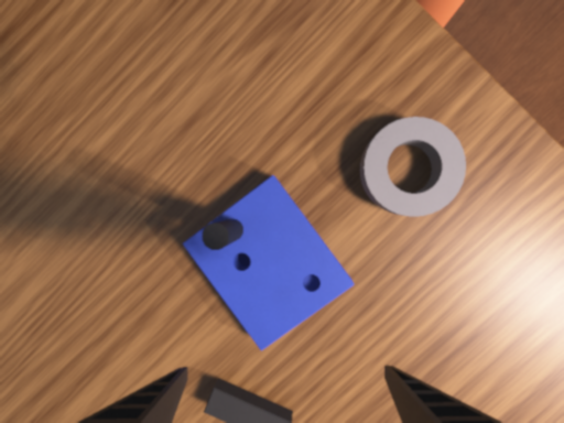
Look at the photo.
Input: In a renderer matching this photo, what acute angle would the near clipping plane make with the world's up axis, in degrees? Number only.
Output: 85
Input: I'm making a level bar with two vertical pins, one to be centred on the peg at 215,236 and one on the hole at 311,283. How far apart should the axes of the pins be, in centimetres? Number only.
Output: 5.9
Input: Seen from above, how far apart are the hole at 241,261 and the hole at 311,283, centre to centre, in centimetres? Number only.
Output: 4.5
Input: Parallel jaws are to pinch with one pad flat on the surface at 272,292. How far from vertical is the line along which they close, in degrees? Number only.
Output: 0
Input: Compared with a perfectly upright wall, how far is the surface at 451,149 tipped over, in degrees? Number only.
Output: 90
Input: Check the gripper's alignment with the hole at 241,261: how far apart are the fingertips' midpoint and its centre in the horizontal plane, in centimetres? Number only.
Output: 3.9
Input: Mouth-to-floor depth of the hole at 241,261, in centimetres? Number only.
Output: 1.6
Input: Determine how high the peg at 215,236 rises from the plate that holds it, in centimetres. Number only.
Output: 4.2
